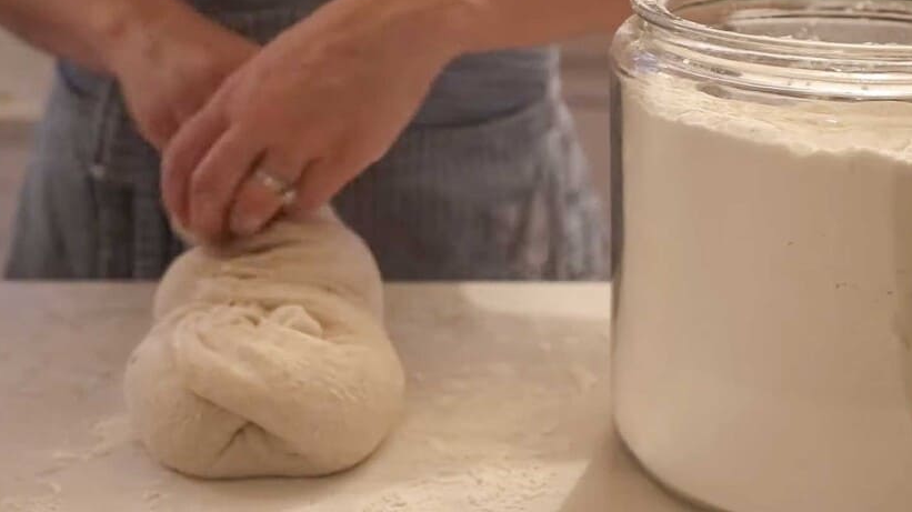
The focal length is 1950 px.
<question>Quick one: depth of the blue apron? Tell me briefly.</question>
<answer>Depth: 54.8 in.</answer>
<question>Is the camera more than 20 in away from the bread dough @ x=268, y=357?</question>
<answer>Yes</answer>
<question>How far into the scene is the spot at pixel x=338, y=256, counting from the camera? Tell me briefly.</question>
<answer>Estimated at 44.3 in.</answer>
